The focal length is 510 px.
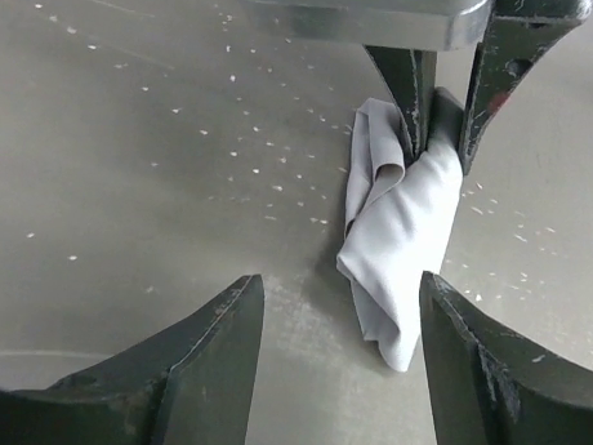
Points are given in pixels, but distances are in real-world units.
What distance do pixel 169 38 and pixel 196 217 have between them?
3.35 inches

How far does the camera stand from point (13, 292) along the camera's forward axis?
18.0 cm

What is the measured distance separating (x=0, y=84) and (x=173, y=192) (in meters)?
0.08

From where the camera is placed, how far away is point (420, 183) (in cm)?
19.9

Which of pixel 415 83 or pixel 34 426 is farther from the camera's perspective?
pixel 415 83

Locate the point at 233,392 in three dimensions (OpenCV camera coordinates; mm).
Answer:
(-13, 37, 110)

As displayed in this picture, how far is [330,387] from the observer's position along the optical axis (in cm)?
19.5

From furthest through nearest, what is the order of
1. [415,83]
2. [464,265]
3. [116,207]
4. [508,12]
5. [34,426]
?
[464,265] → [116,207] → [415,83] → [508,12] → [34,426]

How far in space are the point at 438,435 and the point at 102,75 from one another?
0.19 m

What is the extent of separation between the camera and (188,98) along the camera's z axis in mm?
220

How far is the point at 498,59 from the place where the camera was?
0.15 m

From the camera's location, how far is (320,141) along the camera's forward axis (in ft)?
0.75

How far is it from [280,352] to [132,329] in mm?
55

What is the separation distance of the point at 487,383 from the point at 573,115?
0.828 ft

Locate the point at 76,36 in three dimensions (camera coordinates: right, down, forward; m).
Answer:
(-0.092, -0.078, 0.217)

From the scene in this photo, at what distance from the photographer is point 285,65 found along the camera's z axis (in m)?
0.24

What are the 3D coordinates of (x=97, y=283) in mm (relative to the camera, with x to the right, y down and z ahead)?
(-71, 22, 187)

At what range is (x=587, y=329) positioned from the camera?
0.23 metres

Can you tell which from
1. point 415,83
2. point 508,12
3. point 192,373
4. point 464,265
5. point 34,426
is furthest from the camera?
point 464,265

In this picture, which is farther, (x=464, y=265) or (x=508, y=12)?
(x=464, y=265)

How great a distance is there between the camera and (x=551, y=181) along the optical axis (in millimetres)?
255

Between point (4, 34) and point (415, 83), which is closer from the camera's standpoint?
point (415, 83)

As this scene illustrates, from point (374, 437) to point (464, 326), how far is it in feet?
0.38
